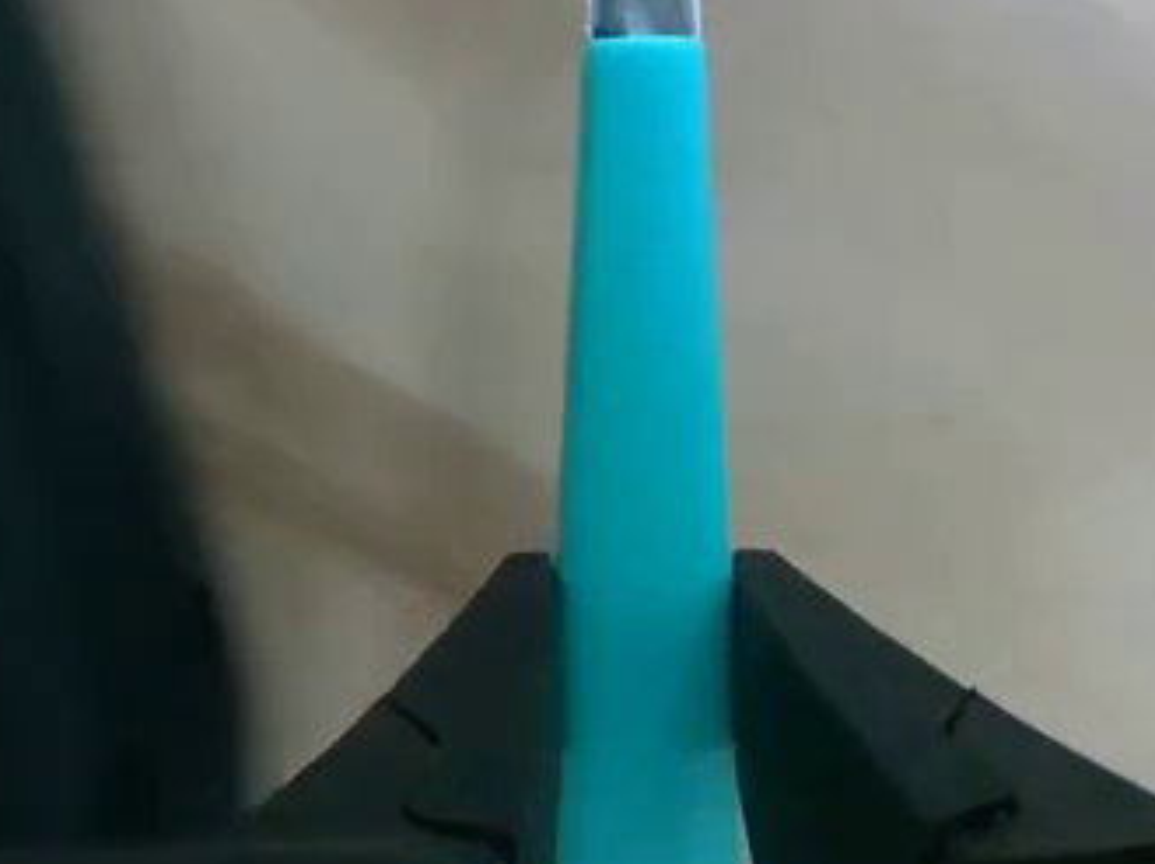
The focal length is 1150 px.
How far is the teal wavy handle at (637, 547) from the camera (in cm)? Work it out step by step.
Real size: about 1.4 cm
Edges: (561, 547), (729, 547)
Size in pixels = 729 - 561 = 168 px
Depth = focal length * real size / size in pixels = 1150 * 1.4 / 168 = 9.6 cm
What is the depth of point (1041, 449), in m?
0.132
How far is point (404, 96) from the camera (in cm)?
12.5
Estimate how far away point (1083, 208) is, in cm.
12.9
